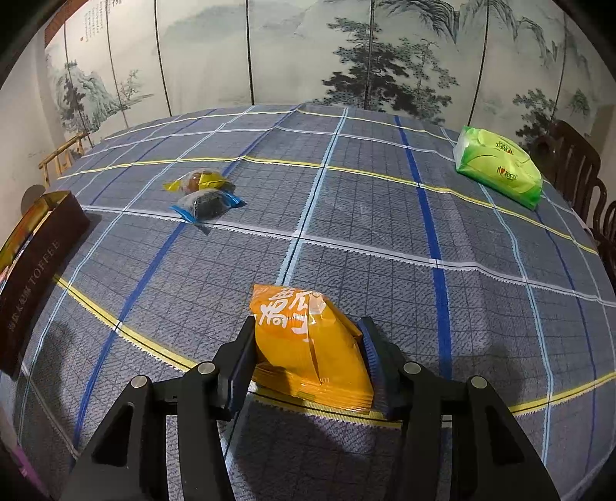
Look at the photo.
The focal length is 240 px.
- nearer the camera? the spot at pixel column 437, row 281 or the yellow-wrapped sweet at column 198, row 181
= spot at pixel column 437, row 281
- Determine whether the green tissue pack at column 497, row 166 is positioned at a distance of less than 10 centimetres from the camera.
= No
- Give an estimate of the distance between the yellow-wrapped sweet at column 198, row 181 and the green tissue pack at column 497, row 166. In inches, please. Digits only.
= 13.4
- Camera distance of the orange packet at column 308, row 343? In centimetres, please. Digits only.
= 8.7
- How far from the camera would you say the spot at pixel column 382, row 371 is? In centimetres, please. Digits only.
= 7.6
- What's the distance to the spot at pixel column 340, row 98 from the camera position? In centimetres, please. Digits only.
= 79.3
